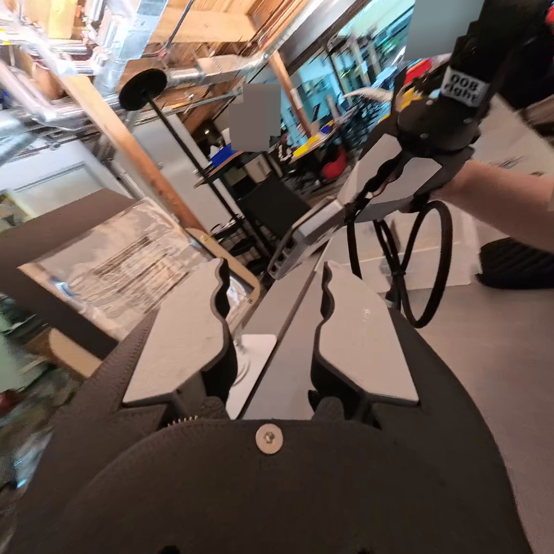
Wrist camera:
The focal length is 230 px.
Weighing pixel (531, 68) against pixel (156, 319) for camera distance, the nearer is pixel (156, 319).
Looking at pixel (169, 99) and pixel (508, 197), the one further back is pixel (169, 99).
The straight-line distance between pixel (35, 254) and pixel (52, 411) is 3.37 metres.
The image puts pixel (106, 5) at a depth of 2.08 metres.
Subtracting the depth of pixel (35, 254) from that of pixel (52, 411) gives 2.18 metres.
